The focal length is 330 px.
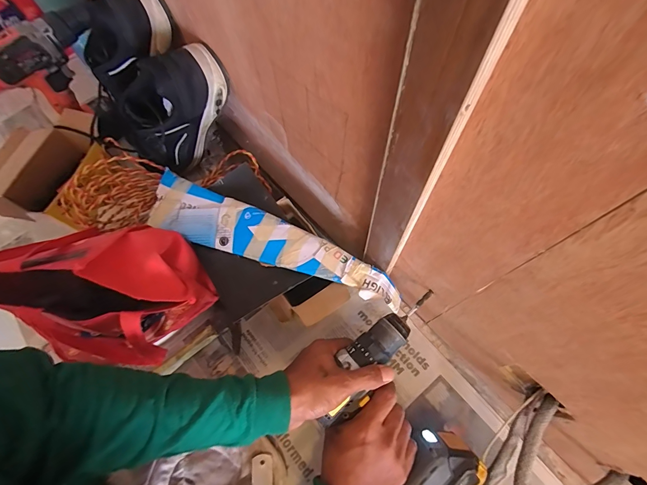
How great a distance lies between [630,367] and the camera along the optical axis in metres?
0.240

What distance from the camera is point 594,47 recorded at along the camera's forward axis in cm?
13.3

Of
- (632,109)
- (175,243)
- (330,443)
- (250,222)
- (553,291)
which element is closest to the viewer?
(632,109)

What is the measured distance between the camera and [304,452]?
1.574 feet

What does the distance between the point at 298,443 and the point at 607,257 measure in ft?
1.495

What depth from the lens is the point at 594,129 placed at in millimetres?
154

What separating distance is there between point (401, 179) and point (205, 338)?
0.409m

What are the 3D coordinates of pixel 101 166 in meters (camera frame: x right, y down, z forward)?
(-0.339, -0.116, 0.508)

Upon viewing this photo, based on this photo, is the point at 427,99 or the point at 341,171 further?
the point at 341,171

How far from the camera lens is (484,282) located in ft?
1.050

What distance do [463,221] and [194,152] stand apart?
0.466 m

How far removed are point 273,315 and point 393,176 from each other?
1.160 ft

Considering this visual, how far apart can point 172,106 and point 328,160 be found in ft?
0.827

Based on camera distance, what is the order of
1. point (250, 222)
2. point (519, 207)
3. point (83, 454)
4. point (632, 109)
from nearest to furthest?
1. point (632, 109)
2. point (519, 207)
3. point (83, 454)
4. point (250, 222)

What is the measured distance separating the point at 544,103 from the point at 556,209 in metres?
0.069

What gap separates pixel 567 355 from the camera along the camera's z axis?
0.957ft

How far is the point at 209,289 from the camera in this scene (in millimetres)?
522

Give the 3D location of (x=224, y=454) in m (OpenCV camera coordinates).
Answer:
(-0.139, 0.300, 0.469)

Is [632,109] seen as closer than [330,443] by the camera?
Yes

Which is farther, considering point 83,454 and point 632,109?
point 83,454

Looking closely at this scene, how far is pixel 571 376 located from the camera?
0.306 meters

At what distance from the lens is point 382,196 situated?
321 millimetres

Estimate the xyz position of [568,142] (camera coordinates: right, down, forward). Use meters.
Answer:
(0.123, -0.050, 0.168)
